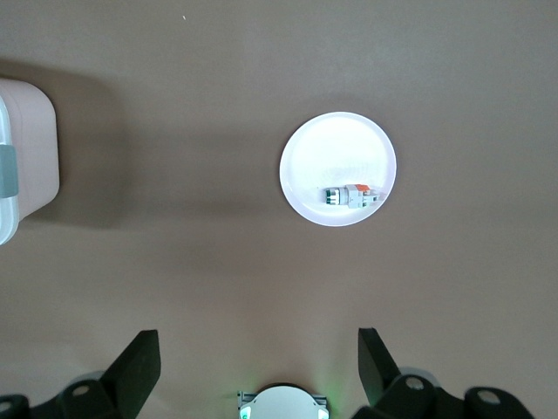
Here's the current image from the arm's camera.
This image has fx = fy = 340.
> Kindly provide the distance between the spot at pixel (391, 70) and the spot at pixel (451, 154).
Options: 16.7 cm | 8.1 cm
16.7 cm
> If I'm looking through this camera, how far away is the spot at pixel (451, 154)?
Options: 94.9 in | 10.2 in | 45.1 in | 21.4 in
21.4 in
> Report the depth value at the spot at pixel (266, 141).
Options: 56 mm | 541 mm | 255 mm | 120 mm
541 mm
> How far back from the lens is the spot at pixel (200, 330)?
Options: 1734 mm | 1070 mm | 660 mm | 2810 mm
660 mm
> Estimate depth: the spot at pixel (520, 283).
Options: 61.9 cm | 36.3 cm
61.9 cm
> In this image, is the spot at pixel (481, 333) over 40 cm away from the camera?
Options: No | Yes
Yes
